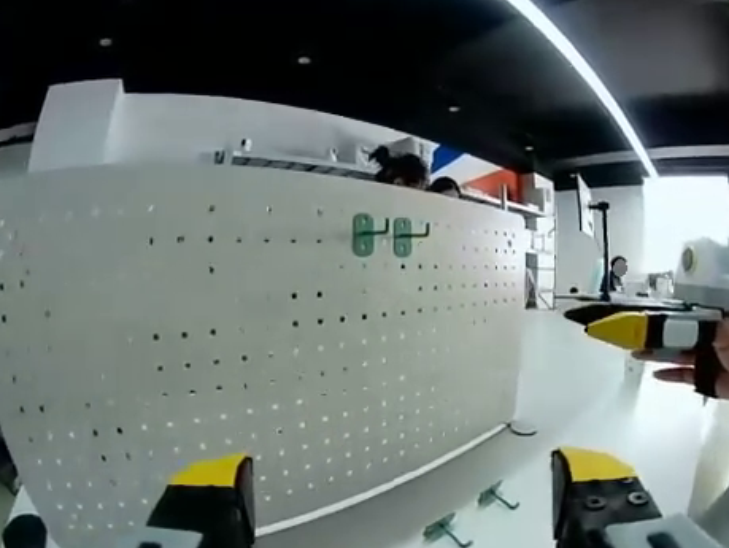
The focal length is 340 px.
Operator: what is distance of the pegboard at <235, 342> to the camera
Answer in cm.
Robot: I'd say 27.4cm.
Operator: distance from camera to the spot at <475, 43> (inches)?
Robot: Roughly 87.5in.
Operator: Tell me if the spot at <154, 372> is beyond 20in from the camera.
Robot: no
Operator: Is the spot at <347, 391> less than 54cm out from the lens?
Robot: yes
